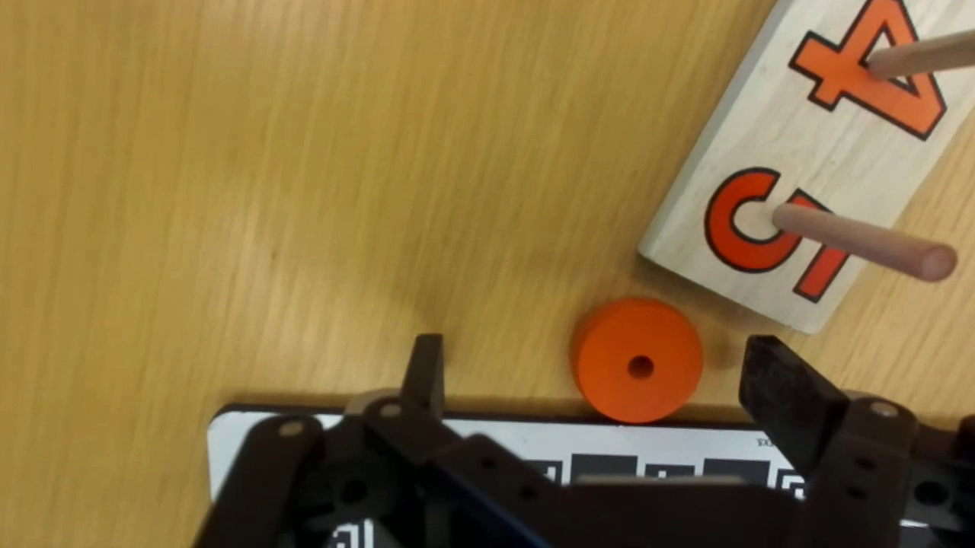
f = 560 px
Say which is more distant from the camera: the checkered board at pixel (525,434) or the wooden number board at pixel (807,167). The checkered board
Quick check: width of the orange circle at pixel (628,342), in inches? 1.5 inches
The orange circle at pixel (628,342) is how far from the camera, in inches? 6.1 inches
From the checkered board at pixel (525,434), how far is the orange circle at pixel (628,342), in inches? 1.7 inches
